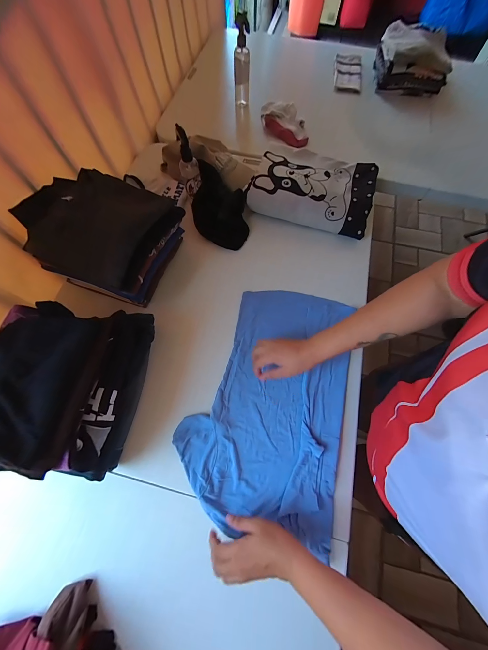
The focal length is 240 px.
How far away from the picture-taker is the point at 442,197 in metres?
0.71

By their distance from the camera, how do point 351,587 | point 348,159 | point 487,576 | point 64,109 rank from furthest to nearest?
point 348,159 > point 64,109 > point 351,587 > point 487,576

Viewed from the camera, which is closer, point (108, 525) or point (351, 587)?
point (351, 587)

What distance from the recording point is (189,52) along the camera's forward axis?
95.0cm

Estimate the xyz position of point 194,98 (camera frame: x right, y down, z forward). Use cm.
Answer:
(-21.8, -99.9, 104.6)

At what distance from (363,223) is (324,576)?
693mm

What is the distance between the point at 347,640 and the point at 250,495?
207 mm

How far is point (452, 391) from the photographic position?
0.22 m

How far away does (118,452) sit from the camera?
1.461 feet

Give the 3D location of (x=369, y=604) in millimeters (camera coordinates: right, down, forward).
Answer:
(150, 332, 282)

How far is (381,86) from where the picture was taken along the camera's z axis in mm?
833

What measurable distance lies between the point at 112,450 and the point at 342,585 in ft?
1.30

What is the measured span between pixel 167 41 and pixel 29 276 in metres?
0.94

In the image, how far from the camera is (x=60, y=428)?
0.34m

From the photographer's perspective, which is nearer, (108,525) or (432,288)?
(432,288)

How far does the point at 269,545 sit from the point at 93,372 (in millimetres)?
382

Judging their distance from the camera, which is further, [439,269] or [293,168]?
[293,168]

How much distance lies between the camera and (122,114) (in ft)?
2.22

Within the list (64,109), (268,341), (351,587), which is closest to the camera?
(351,587)

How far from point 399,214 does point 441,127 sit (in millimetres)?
610

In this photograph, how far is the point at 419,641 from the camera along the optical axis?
0.812 feet

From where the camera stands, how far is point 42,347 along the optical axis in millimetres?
361

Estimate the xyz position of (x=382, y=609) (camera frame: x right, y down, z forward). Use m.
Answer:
(0.162, 0.332, 0.277)
